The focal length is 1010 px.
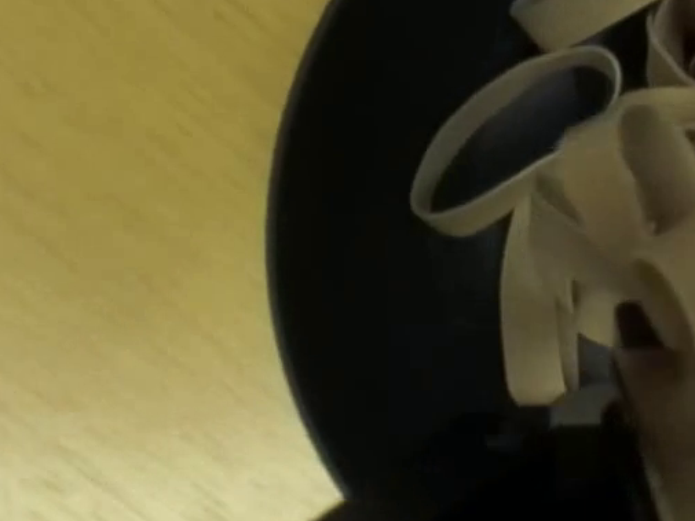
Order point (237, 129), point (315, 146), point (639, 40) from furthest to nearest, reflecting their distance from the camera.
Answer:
point (237, 129) → point (639, 40) → point (315, 146)

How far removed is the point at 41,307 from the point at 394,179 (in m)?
0.092

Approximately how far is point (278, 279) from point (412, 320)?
0.044 metres

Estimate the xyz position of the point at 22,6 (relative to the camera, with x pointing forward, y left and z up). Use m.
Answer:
(0.234, 0.069, 0.056)

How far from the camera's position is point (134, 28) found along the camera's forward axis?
23.3cm

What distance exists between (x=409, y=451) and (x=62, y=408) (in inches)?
3.87

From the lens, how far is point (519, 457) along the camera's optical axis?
11.3 cm

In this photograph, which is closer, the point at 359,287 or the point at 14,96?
the point at 359,287

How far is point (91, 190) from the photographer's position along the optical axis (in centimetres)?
24.4

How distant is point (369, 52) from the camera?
190 millimetres

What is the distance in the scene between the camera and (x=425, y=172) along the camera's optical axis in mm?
223

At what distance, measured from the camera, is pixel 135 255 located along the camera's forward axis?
24.7 centimetres

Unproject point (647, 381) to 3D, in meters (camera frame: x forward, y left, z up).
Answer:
(0.122, -0.037, -0.015)

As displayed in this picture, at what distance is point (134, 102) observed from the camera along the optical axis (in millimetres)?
238

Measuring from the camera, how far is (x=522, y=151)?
0.744 ft

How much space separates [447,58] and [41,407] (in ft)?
0.427

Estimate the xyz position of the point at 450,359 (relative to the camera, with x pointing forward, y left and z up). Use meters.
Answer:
(0.224, -0.023, -0.022)

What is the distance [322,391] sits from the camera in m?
0.190

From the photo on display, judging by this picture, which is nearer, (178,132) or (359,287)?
(359,287)

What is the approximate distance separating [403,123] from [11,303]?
0.343ft

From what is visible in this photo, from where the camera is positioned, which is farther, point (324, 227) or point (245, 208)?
point (245, 208)

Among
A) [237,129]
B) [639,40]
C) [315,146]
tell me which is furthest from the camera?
[237,129]

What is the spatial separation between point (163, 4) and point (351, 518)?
0.515 feet
